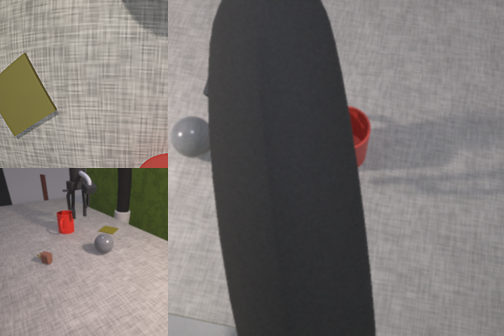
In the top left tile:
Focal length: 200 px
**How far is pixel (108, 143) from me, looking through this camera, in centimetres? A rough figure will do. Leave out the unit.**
20

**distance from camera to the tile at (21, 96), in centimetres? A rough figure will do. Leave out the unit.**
21

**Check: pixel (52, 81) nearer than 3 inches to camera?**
nope

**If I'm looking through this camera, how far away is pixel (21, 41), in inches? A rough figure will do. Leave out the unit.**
8

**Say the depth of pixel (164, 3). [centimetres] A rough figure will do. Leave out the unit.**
16

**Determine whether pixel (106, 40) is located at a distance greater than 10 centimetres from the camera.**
yep

